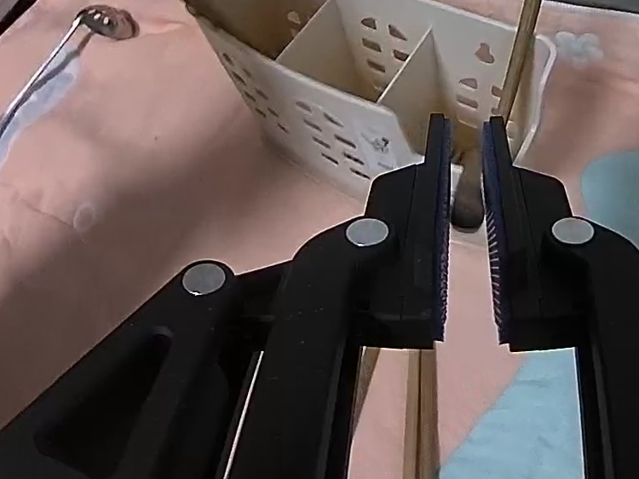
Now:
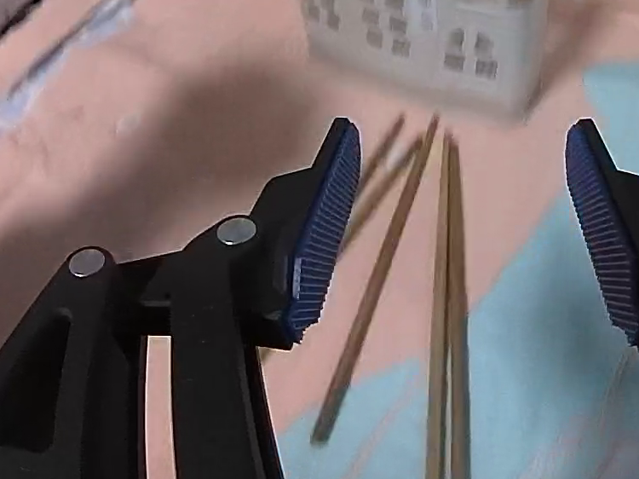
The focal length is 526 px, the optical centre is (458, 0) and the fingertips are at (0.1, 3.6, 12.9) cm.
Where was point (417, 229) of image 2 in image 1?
[387, 372]
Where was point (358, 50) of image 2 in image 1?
[313, 157]
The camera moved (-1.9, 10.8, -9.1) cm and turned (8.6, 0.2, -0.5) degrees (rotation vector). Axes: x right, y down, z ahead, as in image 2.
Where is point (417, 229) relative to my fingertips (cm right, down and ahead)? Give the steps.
In image 1: (387, 372)
Lens distortion: too large to triangulate
Depth ≈ 30.0 cm
Right of the camera ≈ -2.5 cm
Down from the camera ≈ 14.1 cm
Offset = (right, down, depth) - fingertips = (-2.5, 14.1, 30.0) - (0.1, 3.6, 12.9) = (-2.6, 10.5, 17.1) cm
Between the fingers? no
